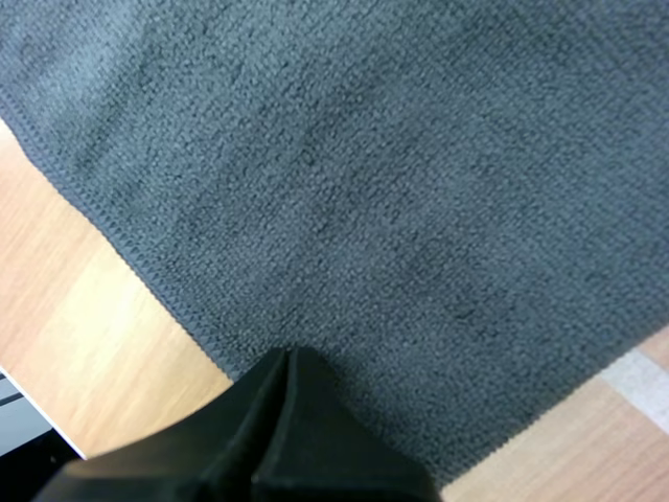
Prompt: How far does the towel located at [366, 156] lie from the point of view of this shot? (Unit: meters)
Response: About 0.105 m.

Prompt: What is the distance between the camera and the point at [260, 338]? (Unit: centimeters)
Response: The point at [260, 338] sits about 11.4 cm away.

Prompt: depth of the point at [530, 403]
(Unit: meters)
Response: It's roughly 0.097 m from the lens.

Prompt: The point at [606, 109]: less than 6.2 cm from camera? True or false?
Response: False.

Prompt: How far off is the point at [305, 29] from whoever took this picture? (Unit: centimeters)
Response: Roughly 10.6 cm.

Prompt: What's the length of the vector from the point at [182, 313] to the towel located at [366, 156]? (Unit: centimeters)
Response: About 7.0 cm, straight-line.

